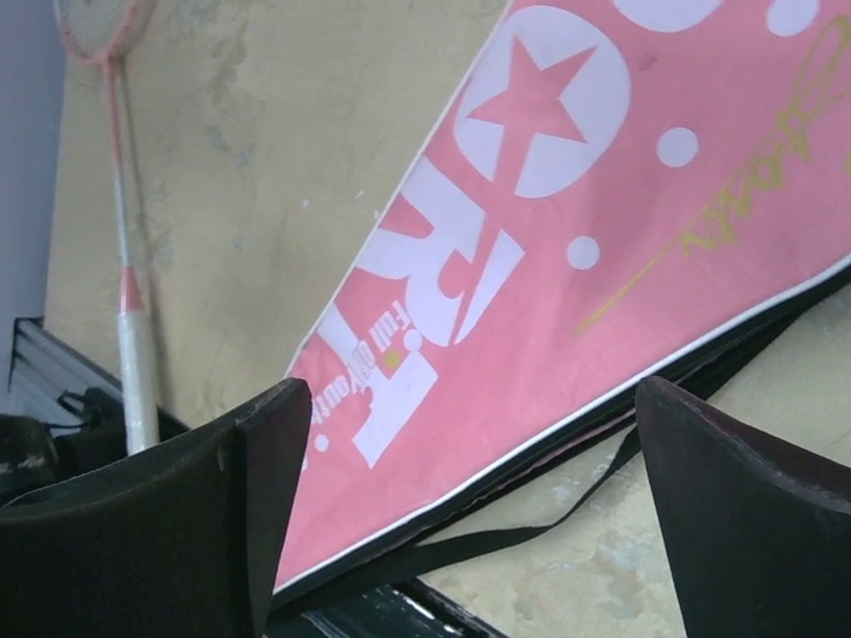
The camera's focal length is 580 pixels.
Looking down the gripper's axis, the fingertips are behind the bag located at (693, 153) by 0.136 m.
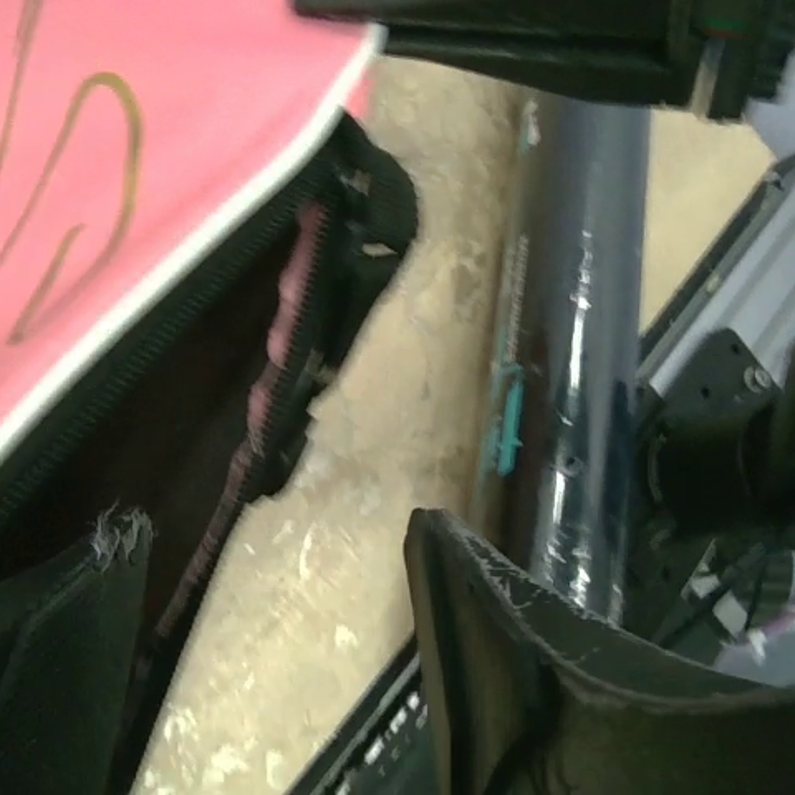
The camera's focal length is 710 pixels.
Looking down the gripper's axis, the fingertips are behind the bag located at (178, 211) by 0.034 m.
